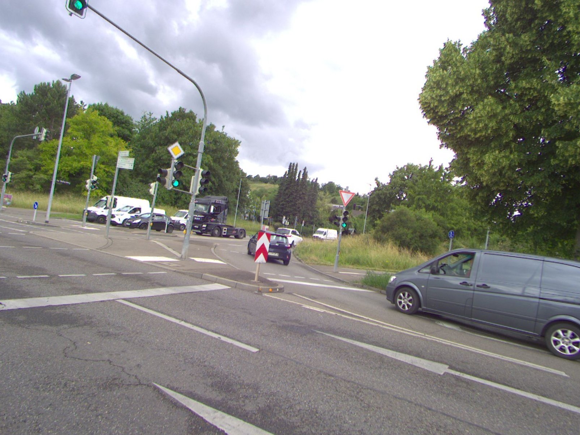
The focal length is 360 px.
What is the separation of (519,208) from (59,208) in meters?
39.4

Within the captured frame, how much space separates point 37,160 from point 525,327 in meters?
52.4

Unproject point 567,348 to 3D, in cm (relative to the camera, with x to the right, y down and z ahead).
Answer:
(523, 238, 677)

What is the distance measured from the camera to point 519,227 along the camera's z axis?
11969 millimetres

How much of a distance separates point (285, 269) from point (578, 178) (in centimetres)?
1020

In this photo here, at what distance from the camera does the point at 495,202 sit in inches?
509

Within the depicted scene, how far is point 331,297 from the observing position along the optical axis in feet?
31.0

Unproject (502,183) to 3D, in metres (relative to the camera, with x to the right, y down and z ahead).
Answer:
(5.70, -0.87, 9.70)

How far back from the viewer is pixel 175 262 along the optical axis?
11.3m

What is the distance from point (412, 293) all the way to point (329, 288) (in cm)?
326

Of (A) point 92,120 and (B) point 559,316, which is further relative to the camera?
(A) point 92,120

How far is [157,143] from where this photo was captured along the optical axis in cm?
5667

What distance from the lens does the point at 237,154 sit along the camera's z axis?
6469 cm

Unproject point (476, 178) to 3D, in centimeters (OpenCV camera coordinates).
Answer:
(591, -119, 1148)

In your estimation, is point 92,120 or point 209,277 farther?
point 92,120

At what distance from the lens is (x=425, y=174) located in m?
36.0

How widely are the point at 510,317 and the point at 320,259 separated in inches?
566

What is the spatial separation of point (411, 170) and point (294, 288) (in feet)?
127

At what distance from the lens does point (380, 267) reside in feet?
73.1

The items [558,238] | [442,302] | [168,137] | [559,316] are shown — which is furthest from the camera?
[168,137]

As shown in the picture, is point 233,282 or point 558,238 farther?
point 558,238

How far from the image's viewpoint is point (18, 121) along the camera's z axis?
46845mm

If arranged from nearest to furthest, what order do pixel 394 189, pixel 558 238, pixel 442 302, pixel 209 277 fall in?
pixel 442 302, pixel 209 277, pixel 558 238, pixel 394 189
